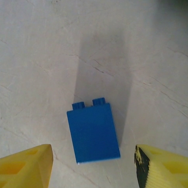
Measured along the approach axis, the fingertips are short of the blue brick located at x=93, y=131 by 1.7 cm.
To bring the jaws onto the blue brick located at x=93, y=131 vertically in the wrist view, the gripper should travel 0.2 cm up.
